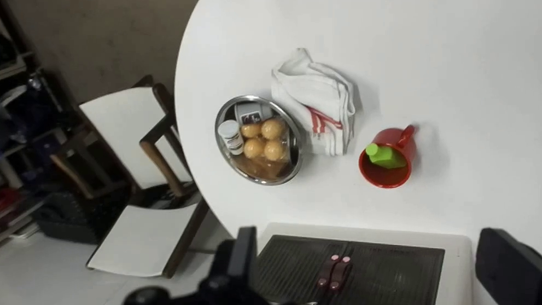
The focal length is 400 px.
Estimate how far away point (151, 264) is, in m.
1.485
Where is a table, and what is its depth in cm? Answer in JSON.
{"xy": [486, 110], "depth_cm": 67.9}
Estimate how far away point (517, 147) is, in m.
0.692
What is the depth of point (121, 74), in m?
2.028
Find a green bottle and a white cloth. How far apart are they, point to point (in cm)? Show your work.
Green bottle: at (388, 156), depth: about 71.1 cm
White cloth: at (322, 92), depth: about 71.5 cm
Difference across the image: about 16.2 cm
Depth difference = 71.5 - 71.1 = 0.4 cm
Straight-line distance = sqrt(difference across the image^2 + depth difference^2) = sqrt(16.2^2 + 0.4^2) = 16.2 cm
